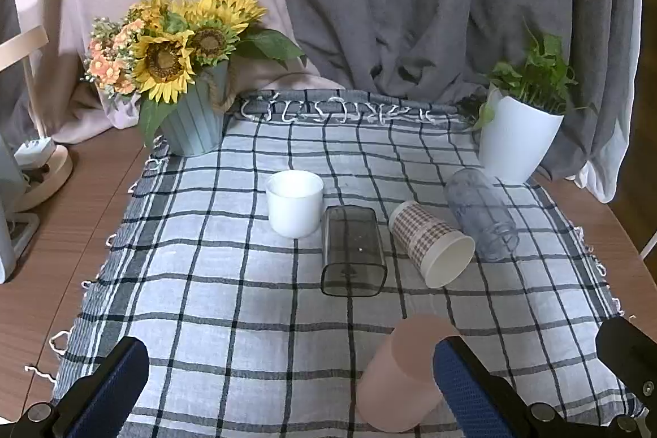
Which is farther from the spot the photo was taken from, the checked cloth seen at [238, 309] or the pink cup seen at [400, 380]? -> checked cloth
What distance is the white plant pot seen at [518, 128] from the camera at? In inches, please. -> 17.1
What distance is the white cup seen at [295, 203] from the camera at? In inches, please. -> 15.0
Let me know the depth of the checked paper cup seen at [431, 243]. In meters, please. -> 0.346
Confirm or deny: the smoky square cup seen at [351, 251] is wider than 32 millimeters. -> Yes
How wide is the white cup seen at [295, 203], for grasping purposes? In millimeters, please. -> 64
